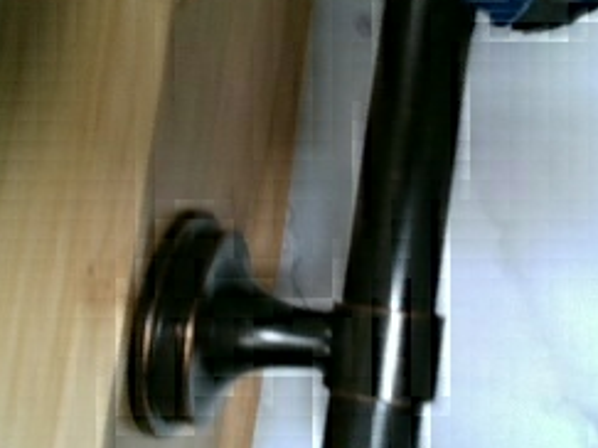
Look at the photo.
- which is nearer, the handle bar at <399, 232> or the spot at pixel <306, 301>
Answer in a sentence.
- Between the handle bar at <399, 232> and the spot at pixel <306, 301>, the lens is nearest to the handle bar at <399, 232>.
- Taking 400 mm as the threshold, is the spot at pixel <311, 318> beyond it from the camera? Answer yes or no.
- No.
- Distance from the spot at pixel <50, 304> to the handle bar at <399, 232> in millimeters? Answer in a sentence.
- Measured in 3D, the distance from the handle bar at <399, 232> to the spot at pixel <50, 304> is 66 mm.
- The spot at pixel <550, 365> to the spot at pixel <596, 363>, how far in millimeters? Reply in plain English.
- Straight-line distance, the spot at pixel <550, 365> to the spot at pixel <596, 363>: 14 mm.
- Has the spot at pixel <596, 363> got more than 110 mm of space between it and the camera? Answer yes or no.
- Yes.
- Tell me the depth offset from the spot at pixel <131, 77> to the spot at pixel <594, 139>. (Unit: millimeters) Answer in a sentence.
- The difference in camera distance, the spot at pixel <594, 139> minus the spot at pixel <131, 77>, is 114 mm.
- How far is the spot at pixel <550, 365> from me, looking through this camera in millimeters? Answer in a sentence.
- The distance between the lens and the spot at pixel <550, 365> is 237 mm.
